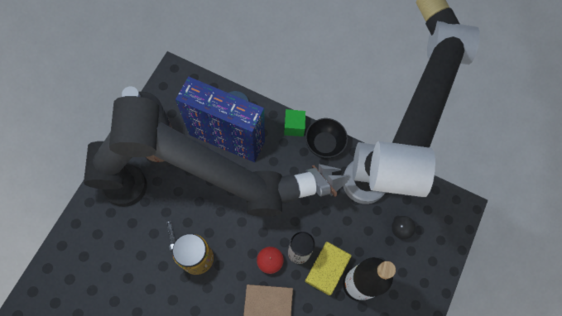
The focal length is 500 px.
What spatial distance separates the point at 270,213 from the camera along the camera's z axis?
1.081m

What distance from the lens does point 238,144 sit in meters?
1.185

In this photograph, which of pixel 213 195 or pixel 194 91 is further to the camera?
pixel 213 195

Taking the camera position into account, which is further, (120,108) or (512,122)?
(512,122)

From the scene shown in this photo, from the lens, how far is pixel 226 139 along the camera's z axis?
119.1 cm

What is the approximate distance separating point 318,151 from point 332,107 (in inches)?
43.57

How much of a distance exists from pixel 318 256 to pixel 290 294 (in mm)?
106

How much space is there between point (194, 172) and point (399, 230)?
1.666ft

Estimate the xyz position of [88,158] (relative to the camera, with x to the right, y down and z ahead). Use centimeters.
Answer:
(-39.1, 0.1, 105.9)

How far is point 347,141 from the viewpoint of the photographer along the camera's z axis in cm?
124.7

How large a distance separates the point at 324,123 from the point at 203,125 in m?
0.310

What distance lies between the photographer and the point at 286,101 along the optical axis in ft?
7.705

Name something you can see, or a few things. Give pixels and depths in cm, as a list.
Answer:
- sponge (328,268): 114.4 cm
- bottle (368,279): 95.6 cm
- box (267,307): 112.8 cm
- cube (295,122): 124.9 cm

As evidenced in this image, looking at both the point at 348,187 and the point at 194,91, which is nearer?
the point at 194,91

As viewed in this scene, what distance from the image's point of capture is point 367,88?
2.381 m

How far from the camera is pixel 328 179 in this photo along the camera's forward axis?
3.667ft

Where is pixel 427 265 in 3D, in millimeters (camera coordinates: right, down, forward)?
(353, 261, 1188)

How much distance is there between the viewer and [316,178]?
3.671 ft
